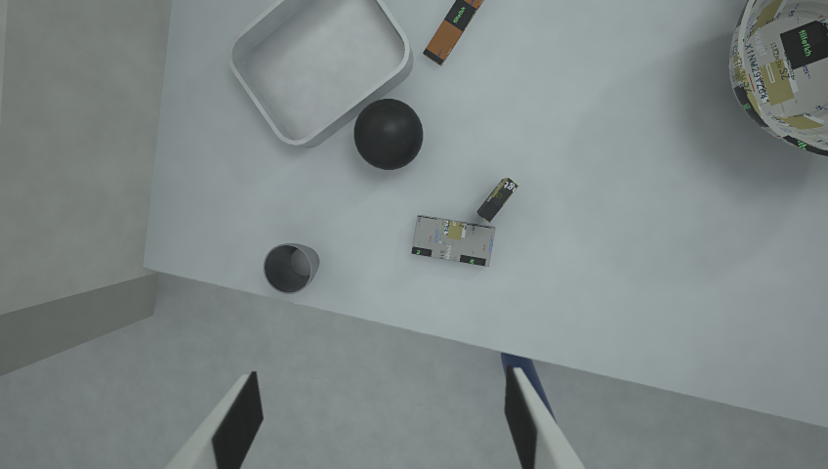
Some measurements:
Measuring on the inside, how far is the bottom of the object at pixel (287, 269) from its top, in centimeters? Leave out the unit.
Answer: 4
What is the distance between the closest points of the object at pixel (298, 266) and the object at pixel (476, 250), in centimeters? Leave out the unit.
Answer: 10
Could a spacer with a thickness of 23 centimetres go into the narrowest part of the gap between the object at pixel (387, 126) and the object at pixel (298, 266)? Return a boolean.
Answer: False
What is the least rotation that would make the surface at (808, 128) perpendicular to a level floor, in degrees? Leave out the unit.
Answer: 32
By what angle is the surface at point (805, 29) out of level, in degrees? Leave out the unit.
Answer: 0
